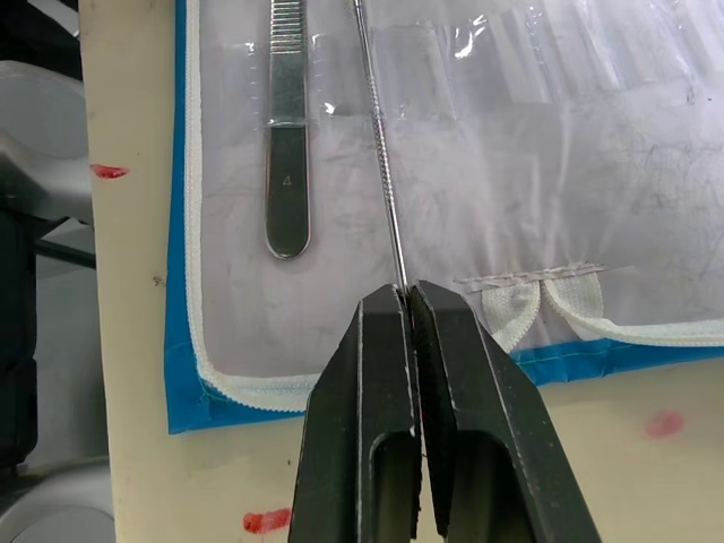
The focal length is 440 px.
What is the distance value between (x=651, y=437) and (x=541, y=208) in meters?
0.06

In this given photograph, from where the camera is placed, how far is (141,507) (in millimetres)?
90

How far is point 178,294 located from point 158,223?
0.02 meters

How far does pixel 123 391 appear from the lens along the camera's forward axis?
0.314 ft

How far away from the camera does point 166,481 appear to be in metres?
0.09

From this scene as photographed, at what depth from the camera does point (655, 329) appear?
0.10m

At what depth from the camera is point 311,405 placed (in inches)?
2.52

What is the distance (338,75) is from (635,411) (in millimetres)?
107

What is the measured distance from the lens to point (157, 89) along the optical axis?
0.12 meters

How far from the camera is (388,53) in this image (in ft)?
0.39

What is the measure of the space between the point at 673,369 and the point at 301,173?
3.80 inches

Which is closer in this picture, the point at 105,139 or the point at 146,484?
the point at 146,484

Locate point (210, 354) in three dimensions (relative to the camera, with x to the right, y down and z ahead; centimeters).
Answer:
(-3.3, 1.9, 9.5)

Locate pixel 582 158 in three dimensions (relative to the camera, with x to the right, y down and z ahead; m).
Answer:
(0.055, -0.027, 0.109)

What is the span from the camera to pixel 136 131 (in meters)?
0.12

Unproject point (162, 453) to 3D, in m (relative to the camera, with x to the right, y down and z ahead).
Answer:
(-0.042, 0.040, 0.092)

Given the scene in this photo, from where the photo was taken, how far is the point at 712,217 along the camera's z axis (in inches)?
4.10

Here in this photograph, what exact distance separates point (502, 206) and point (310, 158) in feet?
0.16

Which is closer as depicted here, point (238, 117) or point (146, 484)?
point (146, 484)

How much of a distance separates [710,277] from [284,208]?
10.0 centimetres

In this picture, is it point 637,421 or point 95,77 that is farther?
point 95,77
